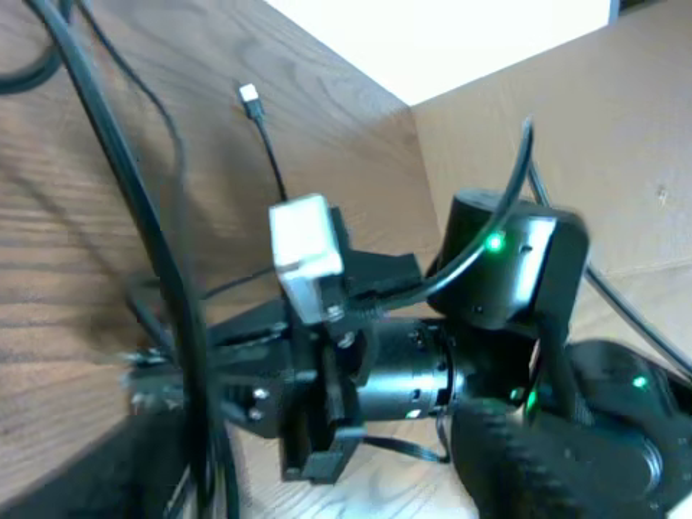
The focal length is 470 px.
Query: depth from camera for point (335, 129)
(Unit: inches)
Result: 23.9 inches
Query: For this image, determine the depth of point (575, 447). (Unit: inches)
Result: 8.5 inches
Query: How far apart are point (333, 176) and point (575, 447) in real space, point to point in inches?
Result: 16.5 inches
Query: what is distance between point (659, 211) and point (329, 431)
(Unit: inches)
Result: 30.6 inches
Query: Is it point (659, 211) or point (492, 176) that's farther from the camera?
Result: point (492, 176)
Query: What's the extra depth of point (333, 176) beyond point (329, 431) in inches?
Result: 14.4 inches
